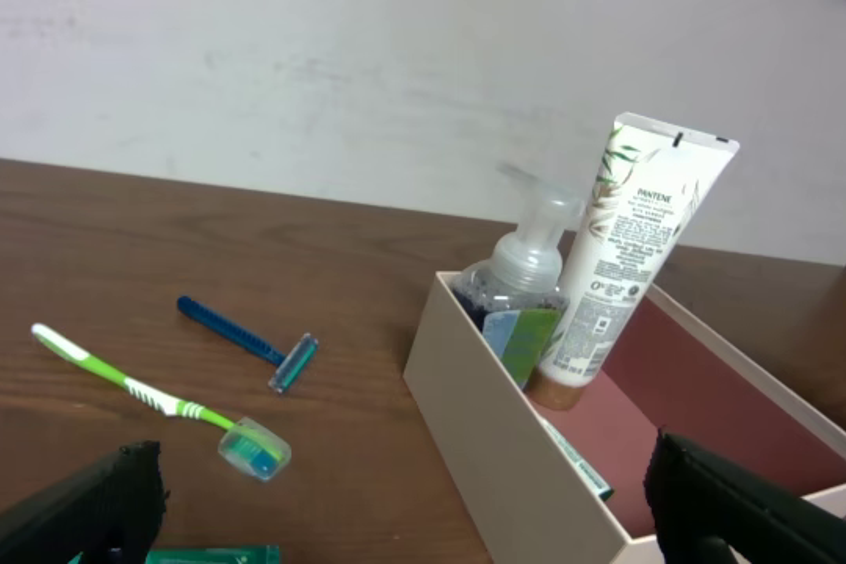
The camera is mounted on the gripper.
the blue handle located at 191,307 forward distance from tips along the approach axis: 26.2 cm.
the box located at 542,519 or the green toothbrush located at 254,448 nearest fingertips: The box.
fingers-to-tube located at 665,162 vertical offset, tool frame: Up: 0.6 cm.
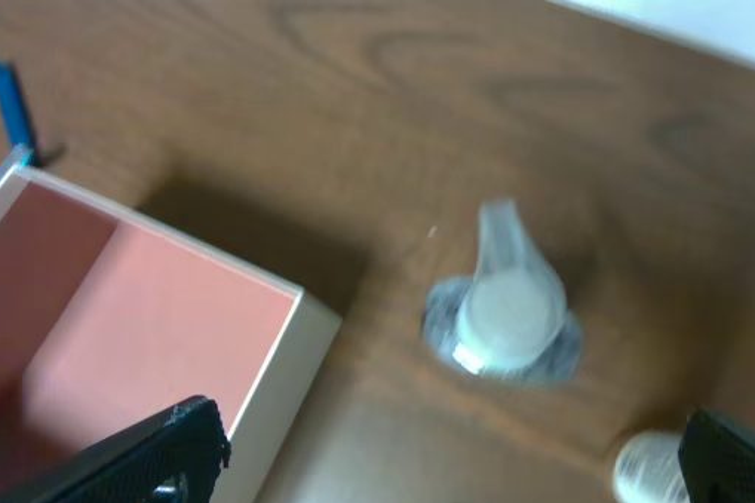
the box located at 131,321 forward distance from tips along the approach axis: 22.0 cm.
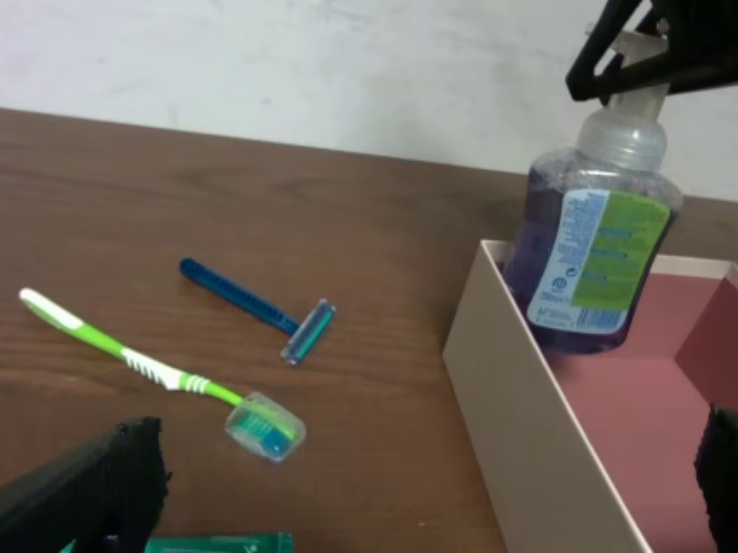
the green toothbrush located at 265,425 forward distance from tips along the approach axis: 14.7 cm.
